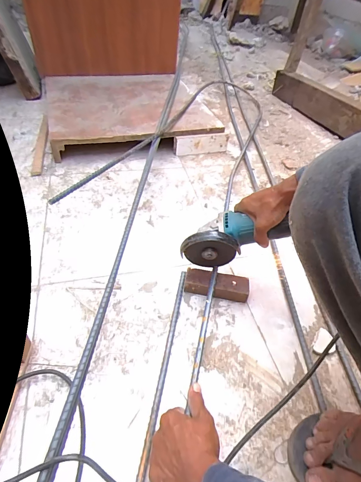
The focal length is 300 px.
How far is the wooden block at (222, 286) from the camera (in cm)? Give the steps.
Edges: (185, 279), (249, 291)
True size ≈ 13.1 cm
Apparent size = √((249 - 185)² + (291 - 279)²) = 65 px
Depth = focal length · true size / apparent size = 300 · 13.1 / 65 = 60.5 cm
